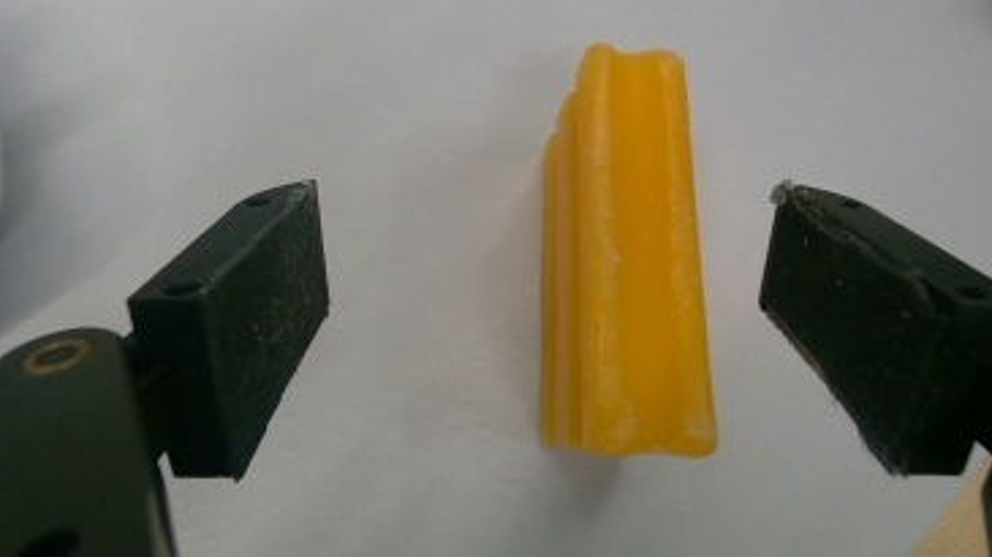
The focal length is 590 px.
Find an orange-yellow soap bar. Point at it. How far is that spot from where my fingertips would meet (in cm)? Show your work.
Where the fingertips would meet: pixel (561, 241), depth ≈ 11.2 cm
Orange-yellow soap bar: pixel (626, 395), depth ≈ 13.5 cm
Forward = object depth − fingertip depth = 13.5 − 11.2 = 2.3 cm
Right of the fingertips ≈ 1.7 cm
Down from the fingertips ≈ 3.6 cm
Total distance = √(forward² + right² + down²) = √(2.3² + 1.7² + 3.6²) = 4.6 cm
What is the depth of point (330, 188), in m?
0.213
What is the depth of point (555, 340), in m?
0.187
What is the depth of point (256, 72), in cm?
22.4
